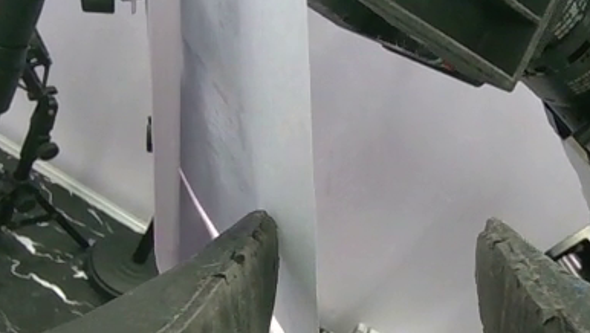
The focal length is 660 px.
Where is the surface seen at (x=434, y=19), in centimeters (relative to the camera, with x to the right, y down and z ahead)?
(3.9, -4.1, 18.1)

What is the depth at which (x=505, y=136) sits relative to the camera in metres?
0.77

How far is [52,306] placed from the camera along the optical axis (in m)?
0.76

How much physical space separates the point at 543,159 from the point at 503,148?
4.9 cm

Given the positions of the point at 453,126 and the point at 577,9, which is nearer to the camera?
the point at 577,9

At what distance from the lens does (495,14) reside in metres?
0.20

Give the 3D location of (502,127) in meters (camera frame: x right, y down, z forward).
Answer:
(0.247, -0.046, 0.763)

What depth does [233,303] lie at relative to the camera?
10.7cm

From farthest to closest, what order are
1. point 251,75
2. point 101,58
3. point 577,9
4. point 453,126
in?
point 101,58 → point 453,126 → point 577,9 → point 251,75

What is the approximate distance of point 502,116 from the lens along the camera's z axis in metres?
0.76

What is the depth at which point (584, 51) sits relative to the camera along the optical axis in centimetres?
27.6

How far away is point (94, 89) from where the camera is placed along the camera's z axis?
89.4 cm

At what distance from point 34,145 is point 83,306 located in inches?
7.45

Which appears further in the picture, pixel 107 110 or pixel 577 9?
pixel 107 110

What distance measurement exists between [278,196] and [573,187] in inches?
28.17

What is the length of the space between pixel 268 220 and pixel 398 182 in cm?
70.5

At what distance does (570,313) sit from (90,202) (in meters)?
0.88

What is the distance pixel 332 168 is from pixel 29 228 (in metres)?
0.37

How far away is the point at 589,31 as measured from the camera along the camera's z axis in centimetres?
26.8

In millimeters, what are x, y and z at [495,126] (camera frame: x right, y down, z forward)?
(240, -48, 764)

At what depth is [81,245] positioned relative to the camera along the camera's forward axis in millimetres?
841

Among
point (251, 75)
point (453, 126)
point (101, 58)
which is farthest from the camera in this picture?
point (101, 58)
